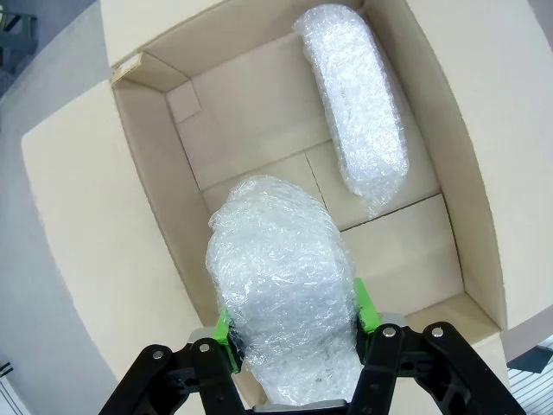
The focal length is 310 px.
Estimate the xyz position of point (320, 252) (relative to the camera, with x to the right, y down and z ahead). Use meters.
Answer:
(0.017, 0.016, 0.120)

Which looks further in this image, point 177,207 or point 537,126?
point 177,207

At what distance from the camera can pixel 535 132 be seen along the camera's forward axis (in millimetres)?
181

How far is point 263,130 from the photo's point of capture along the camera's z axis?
1.053 ft

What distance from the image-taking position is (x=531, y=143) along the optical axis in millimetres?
183

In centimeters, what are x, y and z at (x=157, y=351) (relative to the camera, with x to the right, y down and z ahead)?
(-4.2, 5.0, 9.9)

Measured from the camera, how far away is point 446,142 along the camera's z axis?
24.1 cm

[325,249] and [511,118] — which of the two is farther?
[511,118]

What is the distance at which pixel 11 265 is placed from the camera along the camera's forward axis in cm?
145.2

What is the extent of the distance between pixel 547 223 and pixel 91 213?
0.39m

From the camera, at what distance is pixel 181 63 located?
0.925 feet

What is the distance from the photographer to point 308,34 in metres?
0.23

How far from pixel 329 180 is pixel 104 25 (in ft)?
0.91

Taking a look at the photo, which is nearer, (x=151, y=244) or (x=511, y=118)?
(x=511, y=118)

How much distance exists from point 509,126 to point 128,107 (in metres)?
0.32

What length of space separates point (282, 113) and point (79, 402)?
2.40 m

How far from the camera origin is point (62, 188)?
0.789 ft

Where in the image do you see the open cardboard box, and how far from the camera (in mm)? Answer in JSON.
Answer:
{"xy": [155, 174], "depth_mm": 266}
